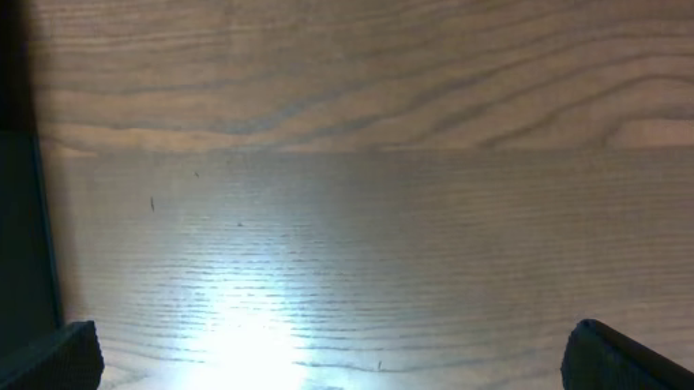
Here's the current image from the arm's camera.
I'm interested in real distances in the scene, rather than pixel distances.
Q1. Tell me the distance between pixel [375, 285] and pixel [180, 183].
A1. 165 millimetres

Q2. Tell me the distance between pixel [451, 225] and pixel [675, 96].
A2. 158 millimetres

Q3. Tell me the distance between pixel [368, 190] and pixel [85, 199].
A3. 224 millimetres

Q4. Could you estimate how far pixel [375, 285] is from the camera?
A4. 327 millimetres

Q5. I'd like the distance from the camera to pixel [368, 190].
A5. 317 millimetres

Q6. How far away does pixel [85, 199] sit from the point where this was shot?
A6. 334 millimetres

Q7. is the camera less than 100 millimetres away from pixel [451, 225]
A7. No

Q8. From this vantage point, how far off is pixel [675, 96]?
A8. 295 millimetres

